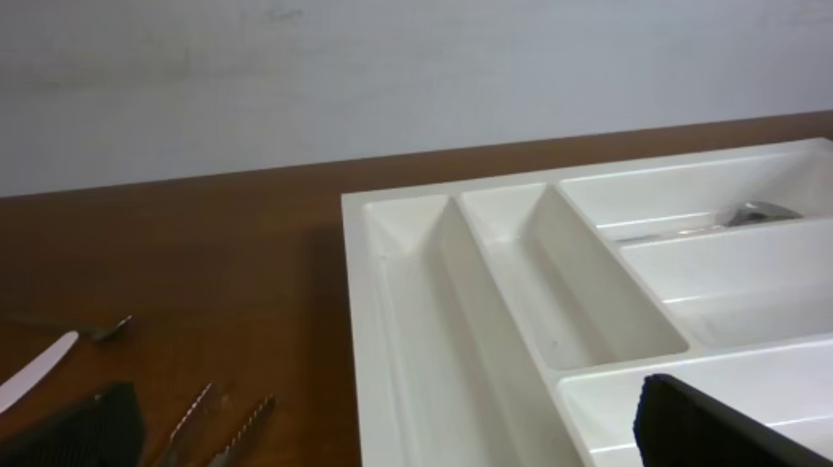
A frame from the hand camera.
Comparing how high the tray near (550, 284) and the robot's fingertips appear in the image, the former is higher.
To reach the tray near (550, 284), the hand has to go right.
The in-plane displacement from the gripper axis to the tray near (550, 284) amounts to 12 centimeters to the right and 14 centimeters down.
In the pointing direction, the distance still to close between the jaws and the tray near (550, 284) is 26 centimeters.
